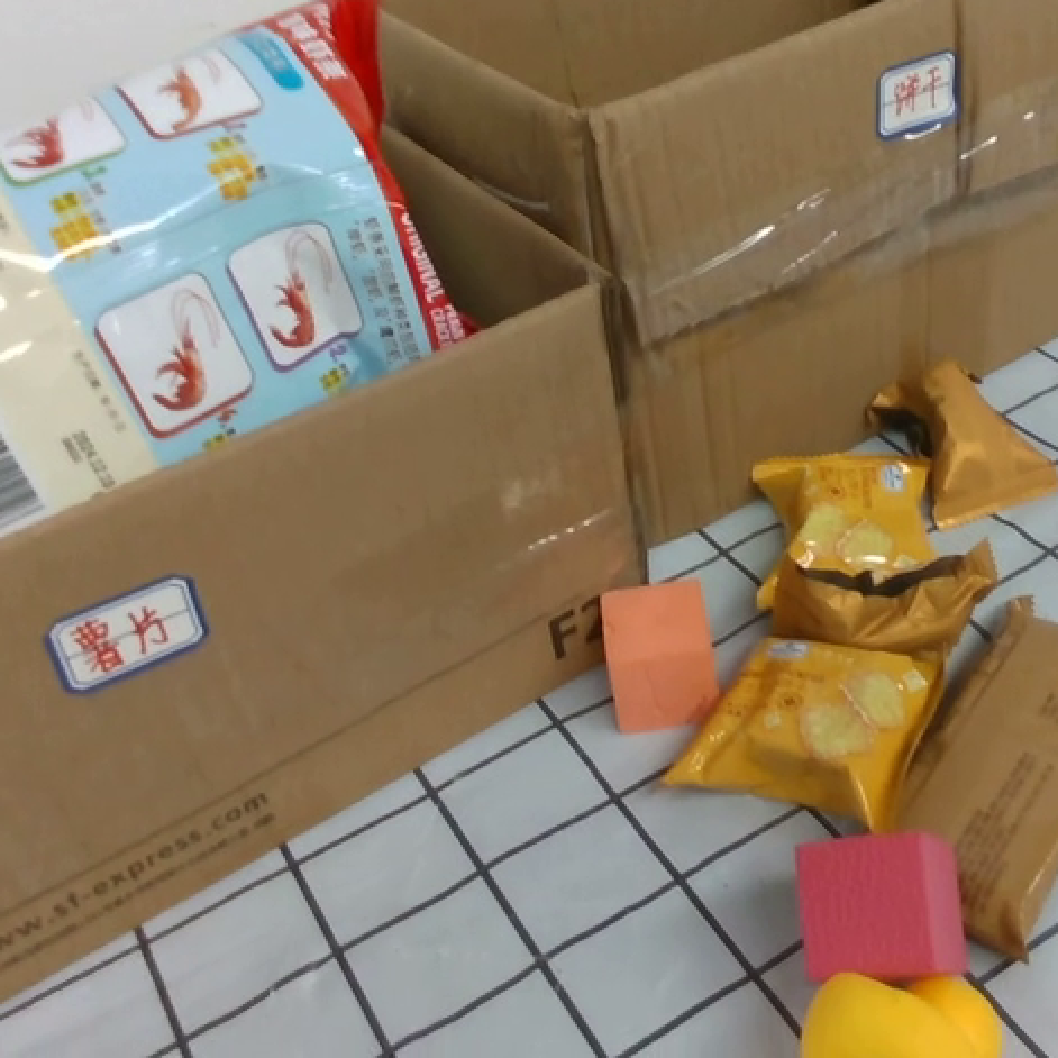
If you kept only the pixel columns with index below width / 2, would the pink cube seen at (881, 922) still be visible?
Answer:
no
Taking the top-left corner as the origin, which would have the maximum y pixel coordinate, the orange snack packet seen at (818, 726) or the pink cube seen at (881, 922)?
Answer:
the pink cube
Pushed sideways the long way to the frame's border, which border does the pink cube seen at (881, 922) hit, left or right?
Answer:
left
